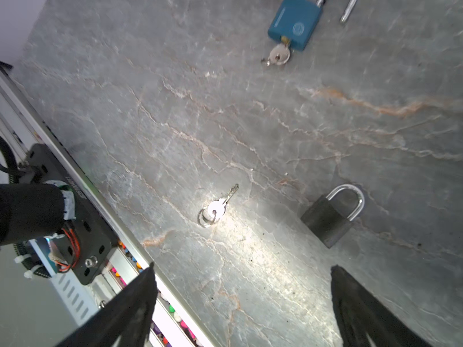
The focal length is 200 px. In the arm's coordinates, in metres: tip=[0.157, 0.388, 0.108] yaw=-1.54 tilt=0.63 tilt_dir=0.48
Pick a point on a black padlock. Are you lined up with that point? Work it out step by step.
Black padlock: pixel (330, 217)
Where the gripper would land if it went straight down: (272, 233)
Gap right in the image ≈ 0.051 m
Gap up in the image ≈ 0.017 m
Image right, in the arm's axes = (cos(yaw), sin(yaw)) = (cos(-1.54), sin(-1.54)) = (0.031, -1.000)
Image up, in the arm's axes = (-sin(yaw), cos(yaw)) = (1.000, 0.031)
Move = gap right * image right + gap up * image up = 0.051 * (0.031, -1.000) + 0.017 * (1.000, 0.031) = (0.019, -0.050) m
Goal = tip + move = (0.157, 0.388) + (0.019, -0.050) = (0.176, 0.338) m
Distance to move = sqrt(0.019^2 + (-0.050)^2) = 0.053 m
Lined up (within 0.02 m)? 0.053 >= 0.02, so no
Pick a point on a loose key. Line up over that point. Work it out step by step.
Loose key: pixel (218, 206)
Where the gripper would land if it went straight down: (272, 233)
Gap right in the image ≈ -0.055 m
Gap up in the image ≈ 0.023 m
Image right, in the arm's axes = (cos(yaw), sin(yaw)) = (cos(-1.54), sin(-1.54)) = (0.031, -1.000)
Image up, in the arm's axes = (-sin(yaw), cos(yaw)) = (1.000, 0.031)
Move = gap right * image right + gap up * image up = -0.055 * (0.031, -1.000) + 0.023 * (1.000, 0.031) = (0.021, 0.056) m
Goal = tip + move = (0.157, 0.388) + (0.021, 0.056) = (0.178, 0.444) m
Distance to move = sqrt(0.021^2 + 0.056^2) = 0.060 m
Already lined up (within 0.02 m)? 0.060 >= 0.02, so no
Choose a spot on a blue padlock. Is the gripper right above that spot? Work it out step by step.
Blue padlock: pixel (294, 26)
Where the gripper would land if it went straight down: (272, 233)
Gap right in the image ≈ 0.026 m
Gap up in the image ≈ 0.179 m
Image right, in the arm's axes = (cos(yaw), sin(yaw)) = (cos(-1.54), sin(-1.54)) = (0.031, -1.000)
Image up, in the arm's axes = (-sin(yaw), cos(yaw)) = (1.000, 0.031)
Move = gap right * image right + gap up * image up = 0.026 * (0.031, -1.000) + 0.179 * (1.000, 0.031) = (0.180, -0.020) m
Goal = tip + move = (0.157, 0.388) + (0.180, -0.020) = (0.337, 0.368) m
Distance to move = sqrt(0.180^2 + (-0.020)^2) = 0.181 m
Lined up (within 0.02 m)? 0.181 >= 0.02, so no
